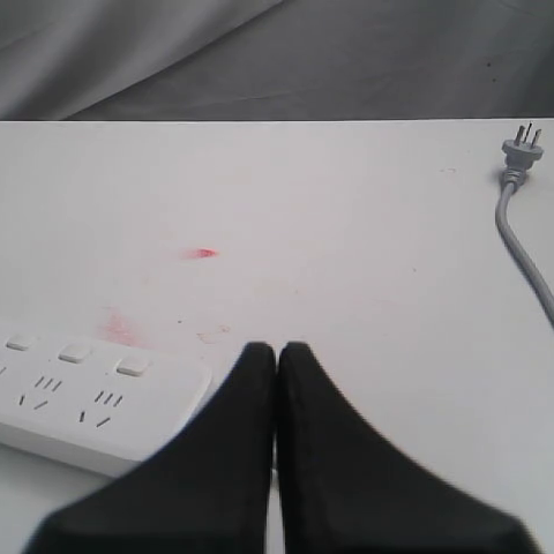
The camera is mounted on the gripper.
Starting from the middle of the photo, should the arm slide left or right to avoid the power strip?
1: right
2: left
1
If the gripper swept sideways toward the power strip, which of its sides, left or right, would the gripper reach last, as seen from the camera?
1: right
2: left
2
